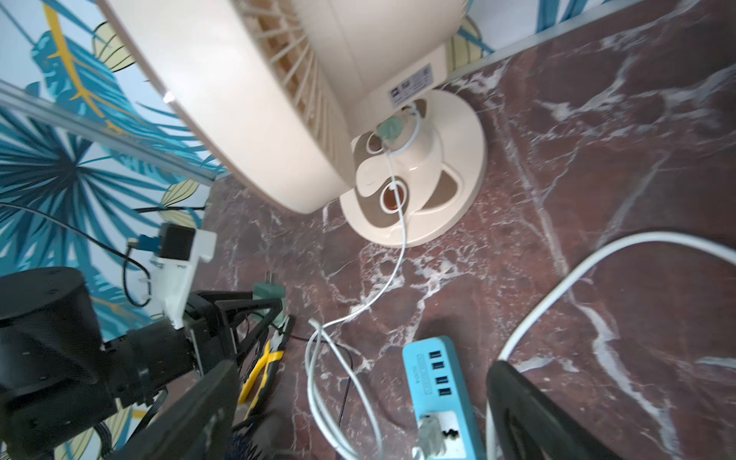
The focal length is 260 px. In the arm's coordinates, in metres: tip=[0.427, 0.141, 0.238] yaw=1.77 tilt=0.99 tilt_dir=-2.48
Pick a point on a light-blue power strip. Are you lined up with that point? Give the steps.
Light-blue power strip: pixel (438, 382)
Where the gripper would land if lowered straight down: (486, 351)
Error right in the image ≈ -0.043 m
Error up in the image ≈ -0.027 m
Image right, in the arm's axes = (cos(yaw), sin(yaw)) = (cos(1.77), sin(1.77)) = (-0.198, 0.980)
Image up, in the arm's axes = (-sin(yaw), cos(yaw)) = (-0.980, -0.198)
Move = error right × image right + error up × image up = -0.043 × (-0.198, 0.980) + (-0.027) × (-0.980, -0.198) = (0.035, -0.037) m
Goal = tip + move = (0.427, 0.141) + (0.035, -0.037) = (0.462, 0.104) m
Distance to move = √(0.035² + (-0.037)²) = 0.051 m
Lined up (within 0.02 m)? 0.051 ≥ 0.02, so no
